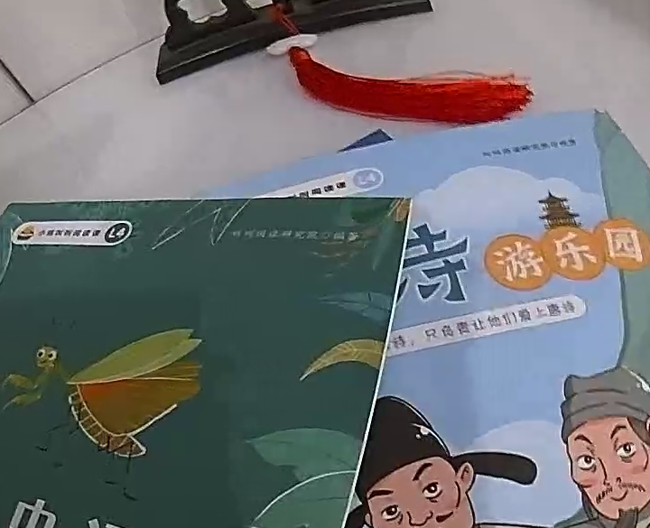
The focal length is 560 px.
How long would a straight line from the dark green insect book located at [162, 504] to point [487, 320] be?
9.9 cm
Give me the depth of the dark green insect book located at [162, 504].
12.3 cm
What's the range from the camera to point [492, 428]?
13.1 cm
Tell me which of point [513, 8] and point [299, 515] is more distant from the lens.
point [513, 8]
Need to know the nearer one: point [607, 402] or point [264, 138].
point [607, 402]
